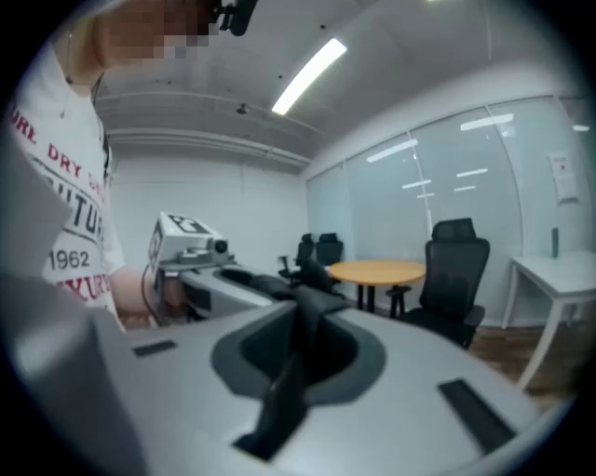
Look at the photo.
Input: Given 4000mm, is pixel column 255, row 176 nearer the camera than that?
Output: yes
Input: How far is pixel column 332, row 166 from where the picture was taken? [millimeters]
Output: 2403mm
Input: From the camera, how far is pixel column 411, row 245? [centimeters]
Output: 144.1cm
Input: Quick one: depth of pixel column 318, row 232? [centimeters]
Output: 279.4cm
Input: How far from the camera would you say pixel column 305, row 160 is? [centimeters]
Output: 279.0cm
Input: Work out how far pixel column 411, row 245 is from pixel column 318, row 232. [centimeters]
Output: 168.3cm
